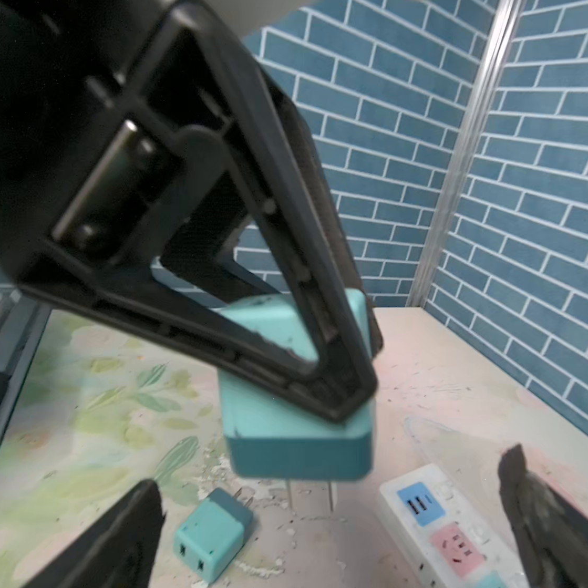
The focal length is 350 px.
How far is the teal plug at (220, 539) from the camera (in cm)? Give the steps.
Real span ≈ 4.4 cm
Edge pixels: (189, 515), (237, 553)
Apparent span = √((237 - 189)² + (553 - 515)²) = 61 px
Distance = focal length × real span / apparent span = 350 × 4.4 / 61 = 25.2 cm
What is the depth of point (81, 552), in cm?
7.1
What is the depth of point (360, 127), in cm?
66.5
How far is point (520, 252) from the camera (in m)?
0.671
